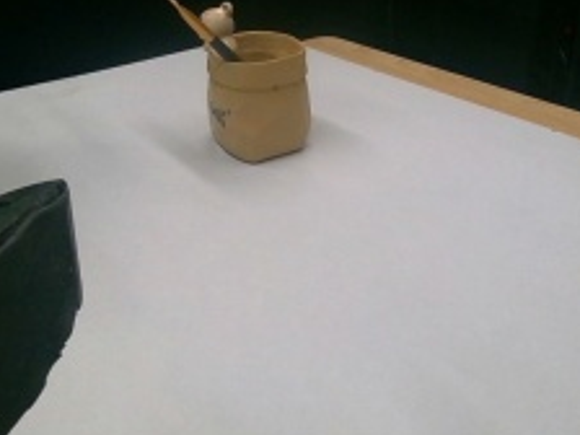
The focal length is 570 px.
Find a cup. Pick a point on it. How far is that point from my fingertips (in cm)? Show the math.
Where the fingertips would meet: at (341, 193), depth ≈ 11.2 cm
Cup: at (257, 94), depth ≈ 38.7 cm
Forward = object depth - fingertip depth = 38.7 - 11.2 = 27.5 cm
Right of the fingertips ≈ -3.6 cm
Down from the fingertips ≈ -5.2 cm
Total distance = √(forward² + right² + down²) = √(27.5² + (-3.6)² + (-5.2)²) = 28.2 cm
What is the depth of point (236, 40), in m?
0.43
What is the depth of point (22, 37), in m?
1.03
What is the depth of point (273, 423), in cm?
21.9
